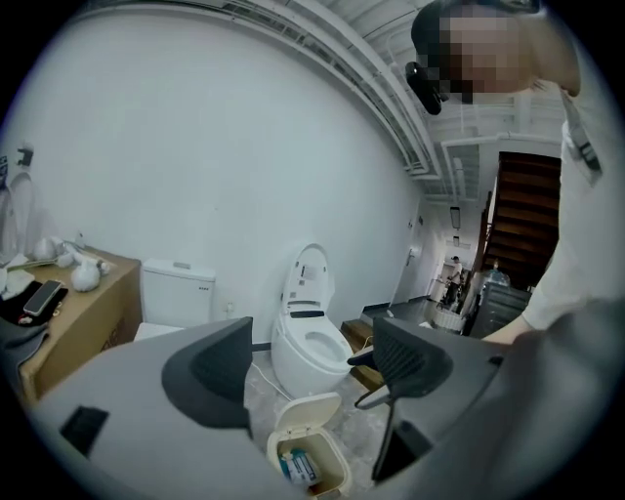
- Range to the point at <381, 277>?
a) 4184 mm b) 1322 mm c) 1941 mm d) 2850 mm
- c) 1941 mm
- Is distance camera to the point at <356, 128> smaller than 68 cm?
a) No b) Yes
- a) No
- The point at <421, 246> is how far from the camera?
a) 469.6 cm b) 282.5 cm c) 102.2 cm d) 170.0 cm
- b) 282.5 cm
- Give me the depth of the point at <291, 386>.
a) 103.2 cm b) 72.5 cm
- b) 72.5 cm
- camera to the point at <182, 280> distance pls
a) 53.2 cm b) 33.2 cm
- a) 53.2 cm
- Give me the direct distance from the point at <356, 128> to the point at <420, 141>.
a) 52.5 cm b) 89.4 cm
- b) 89.4 cm
